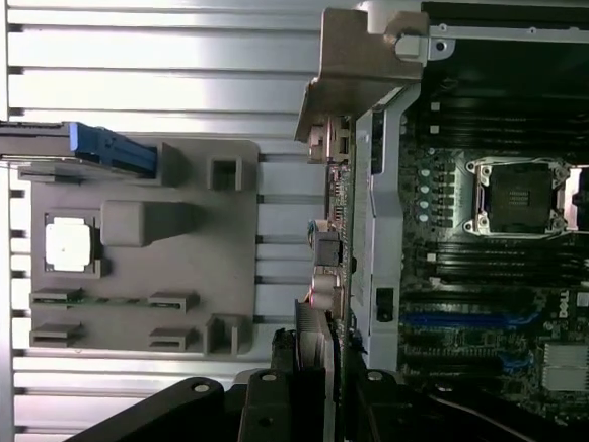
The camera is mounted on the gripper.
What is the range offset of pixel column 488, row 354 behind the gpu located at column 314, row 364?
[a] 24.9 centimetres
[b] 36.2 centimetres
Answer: [a] 24.9 centimetres
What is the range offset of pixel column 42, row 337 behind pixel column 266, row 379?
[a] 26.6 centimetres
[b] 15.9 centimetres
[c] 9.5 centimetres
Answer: [a] 26.6 centimetres
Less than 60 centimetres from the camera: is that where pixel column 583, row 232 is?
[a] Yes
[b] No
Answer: [a] Yes
